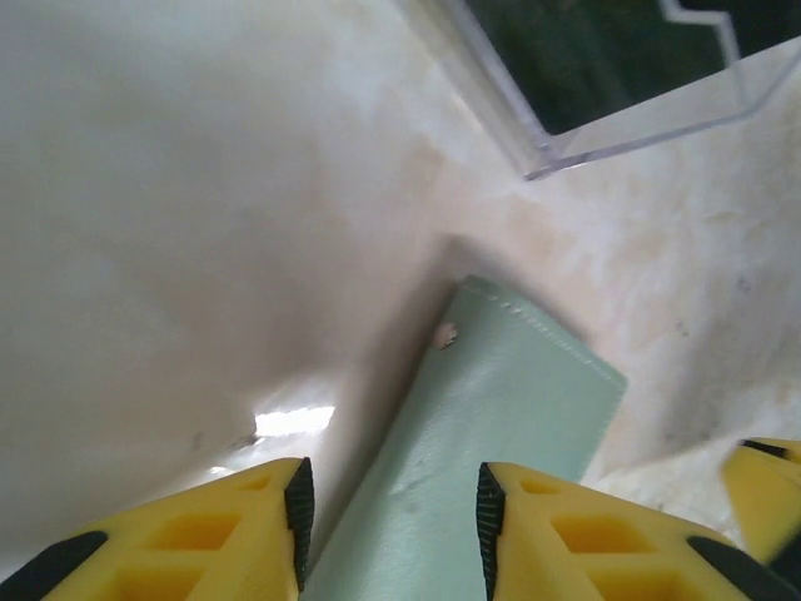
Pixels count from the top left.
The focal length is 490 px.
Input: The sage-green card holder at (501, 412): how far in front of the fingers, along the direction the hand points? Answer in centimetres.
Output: ~3.2 centimetres
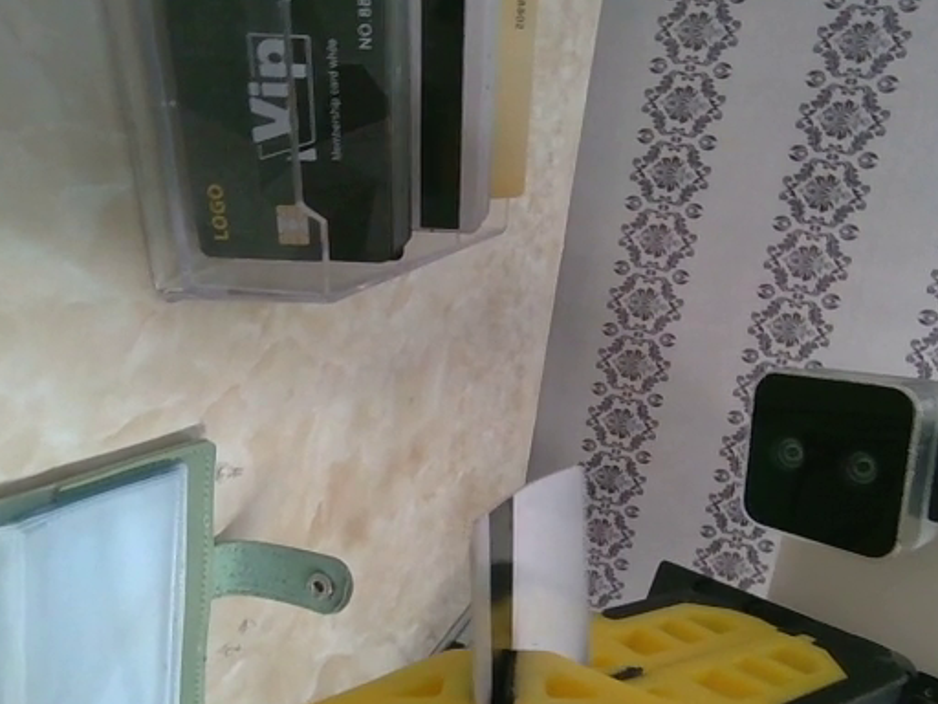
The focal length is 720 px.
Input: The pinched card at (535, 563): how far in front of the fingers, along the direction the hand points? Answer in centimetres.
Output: ~0.6 centimetres
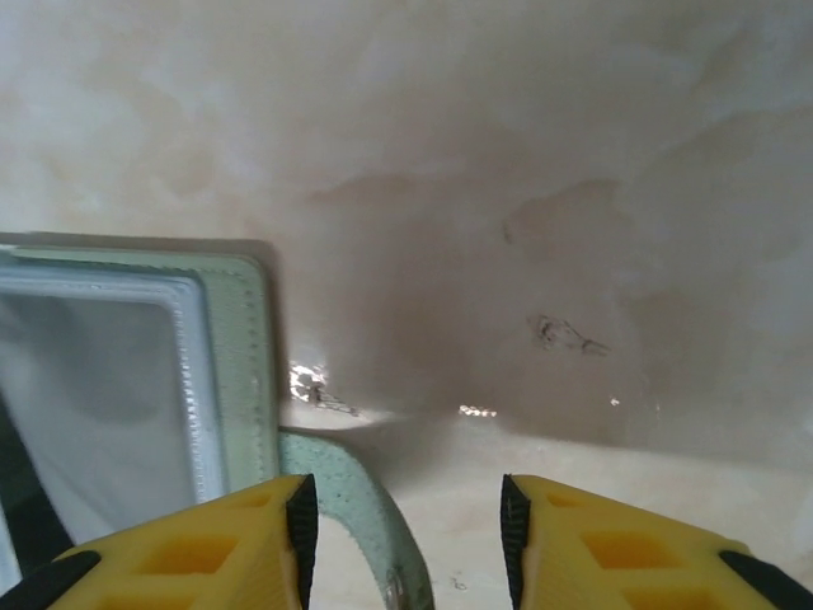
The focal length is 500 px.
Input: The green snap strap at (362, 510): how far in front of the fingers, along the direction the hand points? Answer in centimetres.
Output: ~1.3 centimetres
